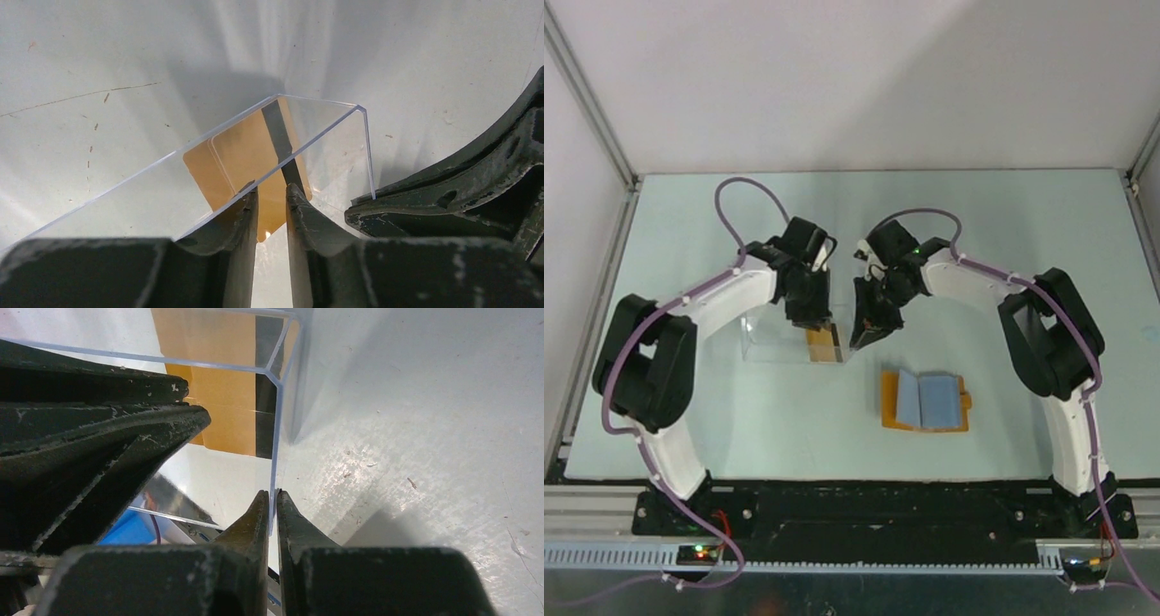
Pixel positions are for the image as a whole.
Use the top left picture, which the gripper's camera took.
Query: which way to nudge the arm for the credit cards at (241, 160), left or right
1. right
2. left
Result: 2
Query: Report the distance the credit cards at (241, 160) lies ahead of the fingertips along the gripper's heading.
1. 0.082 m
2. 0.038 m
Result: 2
